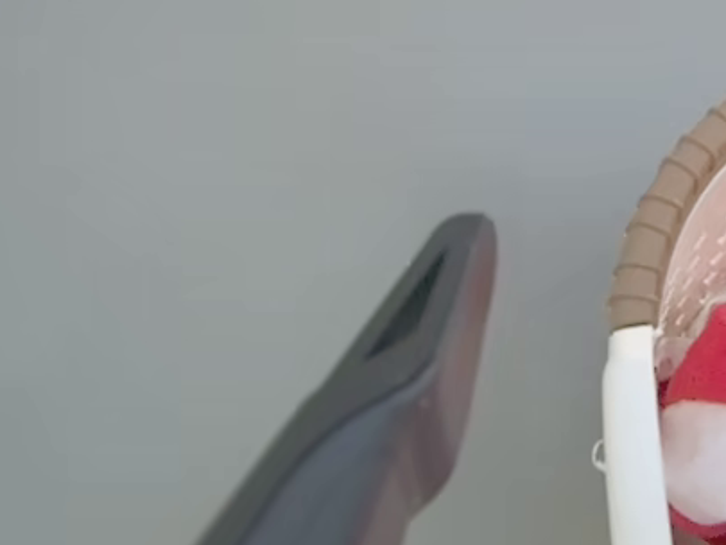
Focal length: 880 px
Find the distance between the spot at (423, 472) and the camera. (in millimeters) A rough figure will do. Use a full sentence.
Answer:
Relative to the camera, the spot at (423, 472) sits at a depth of 90 mm.
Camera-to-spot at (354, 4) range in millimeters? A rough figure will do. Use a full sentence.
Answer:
The distance between the lens and the spot at (354, 4) is 367 mm.
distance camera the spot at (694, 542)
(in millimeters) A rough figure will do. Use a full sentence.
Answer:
Relative to the camera, the spot at (694, 542) sits at a depth of 197 mm.
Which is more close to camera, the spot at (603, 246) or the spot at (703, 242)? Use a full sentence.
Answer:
For the spot at (603, 246) versus the spot at (703, 242), closer to the camera is the spot at (703, 242).
